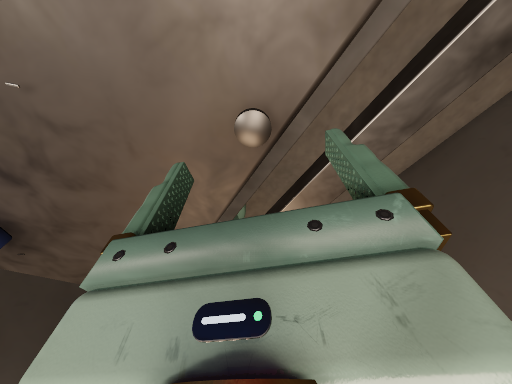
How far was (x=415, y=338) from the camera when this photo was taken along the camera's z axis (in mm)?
35

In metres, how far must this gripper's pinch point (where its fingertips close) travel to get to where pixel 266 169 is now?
0.152

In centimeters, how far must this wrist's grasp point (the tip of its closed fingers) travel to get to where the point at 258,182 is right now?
16.8

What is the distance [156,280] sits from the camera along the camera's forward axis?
0.196 feet

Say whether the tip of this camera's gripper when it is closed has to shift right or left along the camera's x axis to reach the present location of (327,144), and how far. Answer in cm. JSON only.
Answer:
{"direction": "right", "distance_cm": 5.3}

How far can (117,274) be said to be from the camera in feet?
0.205

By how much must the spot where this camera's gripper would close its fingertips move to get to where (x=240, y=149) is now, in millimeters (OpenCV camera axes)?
(-17, -23, 73)

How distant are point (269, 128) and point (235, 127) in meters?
0.036

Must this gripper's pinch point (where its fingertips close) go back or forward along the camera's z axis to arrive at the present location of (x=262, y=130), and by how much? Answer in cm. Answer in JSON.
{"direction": "forward", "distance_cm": 4.5}

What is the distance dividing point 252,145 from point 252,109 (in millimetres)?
37

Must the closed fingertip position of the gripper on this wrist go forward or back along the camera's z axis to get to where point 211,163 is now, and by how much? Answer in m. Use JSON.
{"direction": "forward", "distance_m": 0.085}

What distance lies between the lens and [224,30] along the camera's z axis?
0.154m

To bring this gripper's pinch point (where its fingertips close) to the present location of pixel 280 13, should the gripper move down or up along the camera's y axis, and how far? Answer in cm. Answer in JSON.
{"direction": "up", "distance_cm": 11.3}

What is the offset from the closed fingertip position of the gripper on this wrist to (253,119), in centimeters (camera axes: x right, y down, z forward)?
(-0.1, -4.6, 3.9)

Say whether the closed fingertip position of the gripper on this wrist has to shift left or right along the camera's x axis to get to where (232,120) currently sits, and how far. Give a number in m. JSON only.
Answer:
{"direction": "left", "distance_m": 0.024}

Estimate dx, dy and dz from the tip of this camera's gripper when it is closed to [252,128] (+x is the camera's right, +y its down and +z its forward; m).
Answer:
(-0.002, -0.038, 0.043)

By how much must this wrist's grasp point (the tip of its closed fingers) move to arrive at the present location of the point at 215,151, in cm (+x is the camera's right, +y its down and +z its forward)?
(-4.7, -2.1, 7.4)

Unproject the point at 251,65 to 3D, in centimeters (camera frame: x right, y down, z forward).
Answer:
(-0.4, -11.5, 16.9)

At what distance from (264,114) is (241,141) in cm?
3.8

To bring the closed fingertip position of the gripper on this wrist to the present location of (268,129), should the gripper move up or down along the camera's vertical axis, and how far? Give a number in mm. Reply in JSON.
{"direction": "up", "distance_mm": 38}
